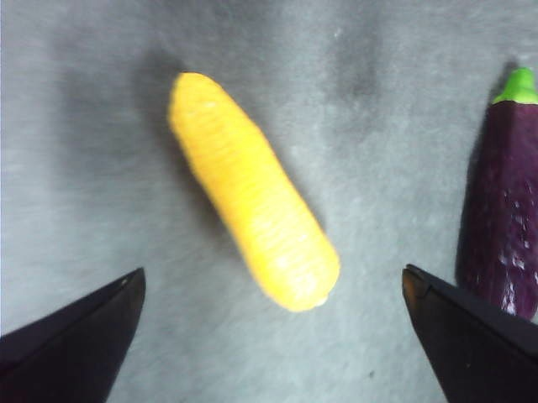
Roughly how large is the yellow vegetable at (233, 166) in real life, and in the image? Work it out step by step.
True span ≈ 14.0 cm
Edges: (178, 76), (319, 304)
Span in the image = sqrt((319 - 178)^2 + (304 - 76)^2) = 268 px
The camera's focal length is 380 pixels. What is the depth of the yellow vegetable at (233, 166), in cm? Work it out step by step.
Distance = focal length * true span / span in the image = 380 * 14.0 / 268 = 19.9 cm
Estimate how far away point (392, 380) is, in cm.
25.7
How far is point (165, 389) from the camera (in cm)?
22.3
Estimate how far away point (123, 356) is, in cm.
11.6
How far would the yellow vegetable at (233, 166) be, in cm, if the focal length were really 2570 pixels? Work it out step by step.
Distance = focal length * true span / span in the image = 2570 * 14.0 / 268 = 134.3 cm
